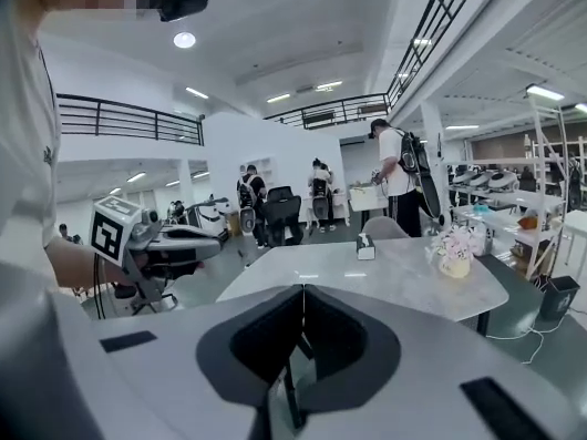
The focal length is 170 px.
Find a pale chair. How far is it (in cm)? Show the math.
Pixel: (384, 228)
Opposite edges: (363, 228), (400, 228)
Size in the image = 400 − 363 = 37 px
True size ≈ 30.2 cm
Distance from the camera = focal length × true size ÷ size in the image = 170 × 30.2 ÷ 37 = 138.8 cm
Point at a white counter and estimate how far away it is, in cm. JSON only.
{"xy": [399, 284], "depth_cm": 58.3}
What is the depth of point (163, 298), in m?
1.650
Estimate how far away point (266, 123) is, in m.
3.933
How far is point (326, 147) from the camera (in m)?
3.857
